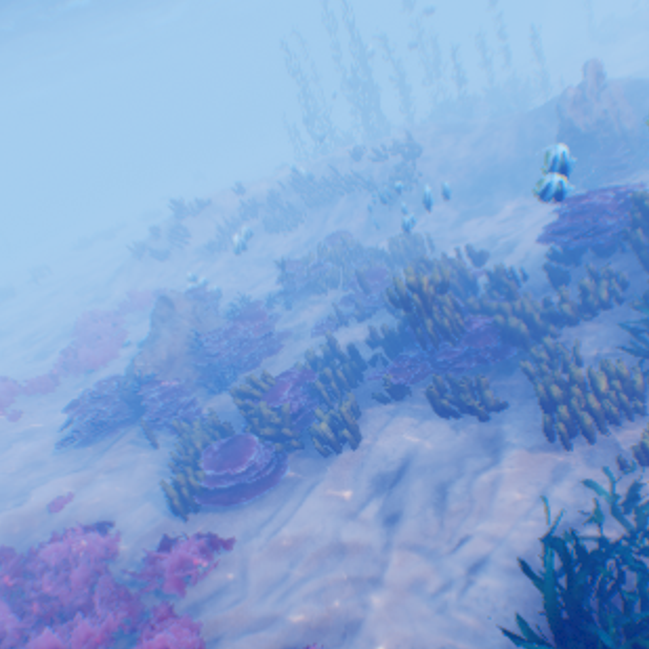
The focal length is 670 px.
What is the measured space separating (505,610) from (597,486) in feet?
6.08

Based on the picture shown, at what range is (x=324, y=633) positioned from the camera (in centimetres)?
759

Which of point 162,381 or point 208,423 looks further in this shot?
point 162,381

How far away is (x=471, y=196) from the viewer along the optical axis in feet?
73.1

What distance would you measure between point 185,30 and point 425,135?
6246cm

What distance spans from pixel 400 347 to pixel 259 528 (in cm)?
490

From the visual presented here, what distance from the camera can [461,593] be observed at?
24.6ft

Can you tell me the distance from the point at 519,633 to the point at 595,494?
87.1 inches

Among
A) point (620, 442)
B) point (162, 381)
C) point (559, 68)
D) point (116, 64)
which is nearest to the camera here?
point (620, 442)

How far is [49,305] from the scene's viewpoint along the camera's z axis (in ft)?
109

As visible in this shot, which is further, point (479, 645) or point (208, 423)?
point (208, 423)

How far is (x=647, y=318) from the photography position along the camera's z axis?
10.0 metres

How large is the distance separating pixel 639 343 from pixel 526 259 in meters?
4.60

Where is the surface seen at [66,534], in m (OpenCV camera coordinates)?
(-4.46, 3.67, 11.22)

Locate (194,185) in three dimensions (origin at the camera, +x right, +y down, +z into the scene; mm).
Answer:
(-11104, -11303, 60011)

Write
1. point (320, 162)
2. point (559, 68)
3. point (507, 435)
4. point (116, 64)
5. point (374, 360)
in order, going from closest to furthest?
point (507, 435), point (374, 360), point (320, 162), point (559, 68), point (116, 64)

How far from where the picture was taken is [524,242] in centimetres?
1522

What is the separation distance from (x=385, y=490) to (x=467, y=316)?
12.1 ft

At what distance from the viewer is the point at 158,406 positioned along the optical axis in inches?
569

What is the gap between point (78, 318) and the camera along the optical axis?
85.8 feet

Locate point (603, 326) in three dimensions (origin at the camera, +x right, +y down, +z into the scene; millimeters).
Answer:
(4319, 102, 10457)

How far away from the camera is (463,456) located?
9.67 m
